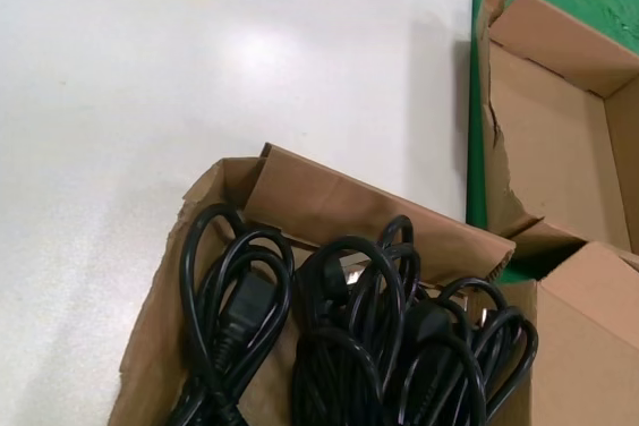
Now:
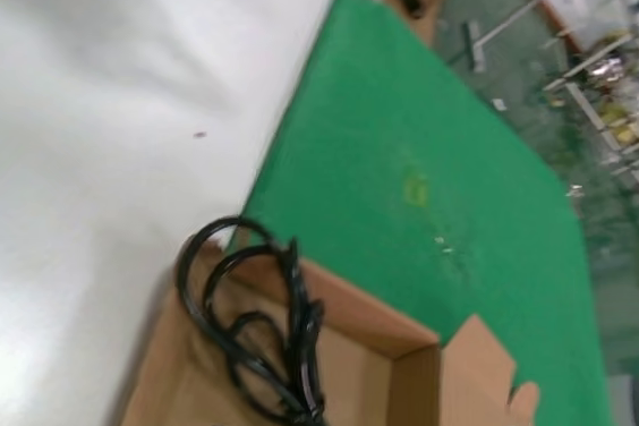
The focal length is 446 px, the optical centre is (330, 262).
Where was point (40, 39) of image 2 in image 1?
out of view
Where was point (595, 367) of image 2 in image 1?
out of view
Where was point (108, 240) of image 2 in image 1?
[408, 19]
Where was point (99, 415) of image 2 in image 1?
[441, 114]
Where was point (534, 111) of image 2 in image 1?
out of view
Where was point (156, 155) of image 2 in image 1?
out of view
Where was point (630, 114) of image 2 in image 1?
out of view
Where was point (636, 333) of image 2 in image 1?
out of view
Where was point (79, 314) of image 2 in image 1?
[411, 60]
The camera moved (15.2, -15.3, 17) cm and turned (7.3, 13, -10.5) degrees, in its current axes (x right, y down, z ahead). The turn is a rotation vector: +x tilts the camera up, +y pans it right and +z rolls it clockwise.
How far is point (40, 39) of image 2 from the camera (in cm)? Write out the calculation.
Match in image 1: out of view, so can't triangulate
Estimated depth ≈ 30.2 cm
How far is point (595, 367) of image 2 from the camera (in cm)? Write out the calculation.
Match in image 1: out of view, so can't triangulate
Estimated depth ≈ 64.8 cm
